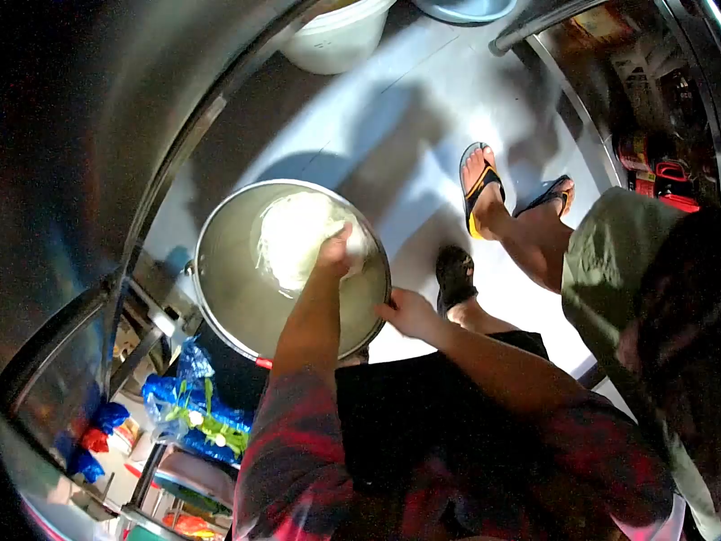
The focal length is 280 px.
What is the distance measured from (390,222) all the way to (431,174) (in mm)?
169

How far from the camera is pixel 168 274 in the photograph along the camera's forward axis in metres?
0.788

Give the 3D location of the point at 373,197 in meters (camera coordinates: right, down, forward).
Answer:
(0.031, -0.191, 0.703)

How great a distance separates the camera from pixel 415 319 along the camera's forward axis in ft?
1.322

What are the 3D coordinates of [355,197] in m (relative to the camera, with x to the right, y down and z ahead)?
(-0.014, -0.189, 0.703)

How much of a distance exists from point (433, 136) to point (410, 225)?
0.816ft

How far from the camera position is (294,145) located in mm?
655

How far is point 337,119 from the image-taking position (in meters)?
0.620

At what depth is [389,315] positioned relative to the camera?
43.9cm

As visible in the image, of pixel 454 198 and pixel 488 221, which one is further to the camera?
pixel 454 198

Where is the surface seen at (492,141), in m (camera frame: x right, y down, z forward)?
(0.350, -0.353, 0.631)

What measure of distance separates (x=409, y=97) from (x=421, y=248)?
405 millimetres

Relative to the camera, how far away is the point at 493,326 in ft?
1.947

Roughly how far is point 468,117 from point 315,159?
0.414 metres

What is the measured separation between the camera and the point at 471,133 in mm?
627

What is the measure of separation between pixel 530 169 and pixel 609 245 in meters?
0.582

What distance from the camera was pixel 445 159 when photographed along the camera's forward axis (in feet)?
2.156

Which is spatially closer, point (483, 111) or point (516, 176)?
point (483, 111)

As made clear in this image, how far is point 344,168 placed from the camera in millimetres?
666

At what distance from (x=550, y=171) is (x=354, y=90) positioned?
0.609 m
